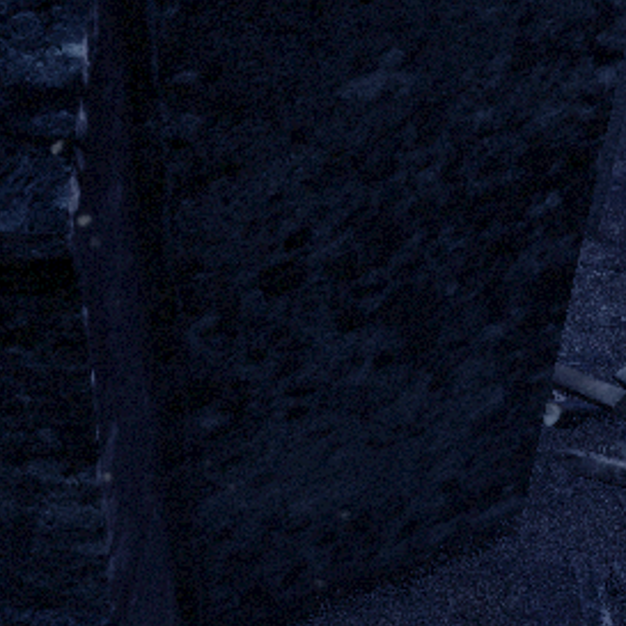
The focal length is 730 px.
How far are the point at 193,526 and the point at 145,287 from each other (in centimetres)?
168

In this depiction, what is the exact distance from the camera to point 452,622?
5.55 meters

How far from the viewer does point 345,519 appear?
5.10m

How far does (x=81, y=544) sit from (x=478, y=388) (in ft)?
10.4

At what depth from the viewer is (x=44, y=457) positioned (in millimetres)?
2589

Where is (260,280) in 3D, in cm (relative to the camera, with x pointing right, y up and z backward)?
(-30, 17, -379)

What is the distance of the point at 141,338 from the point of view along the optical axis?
3295 mm

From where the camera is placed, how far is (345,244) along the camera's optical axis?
4.00 meters

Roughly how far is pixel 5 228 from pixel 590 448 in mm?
6145

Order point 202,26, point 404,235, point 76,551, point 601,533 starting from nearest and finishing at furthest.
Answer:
point 76,551 → point 202,26 → point 404,235 → point 601,533

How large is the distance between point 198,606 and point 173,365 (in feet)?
6.13

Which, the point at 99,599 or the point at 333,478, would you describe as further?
the point at 333,478

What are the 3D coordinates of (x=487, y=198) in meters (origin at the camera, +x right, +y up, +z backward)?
(0.97, 0.67, -4.43)

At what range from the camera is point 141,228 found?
10.8 feet

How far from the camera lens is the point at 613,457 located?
691 cm

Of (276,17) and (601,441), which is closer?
(276,17)

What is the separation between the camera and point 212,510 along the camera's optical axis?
14.3ft

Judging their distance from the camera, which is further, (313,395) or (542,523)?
(542,523)

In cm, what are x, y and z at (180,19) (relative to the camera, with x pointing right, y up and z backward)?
(-56, 122, -295)

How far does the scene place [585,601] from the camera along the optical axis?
5893 mm

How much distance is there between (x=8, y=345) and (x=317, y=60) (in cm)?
195

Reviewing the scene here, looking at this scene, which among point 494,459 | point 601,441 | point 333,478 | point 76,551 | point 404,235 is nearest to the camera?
point 76,551

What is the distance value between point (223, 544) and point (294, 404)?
3.36 ft
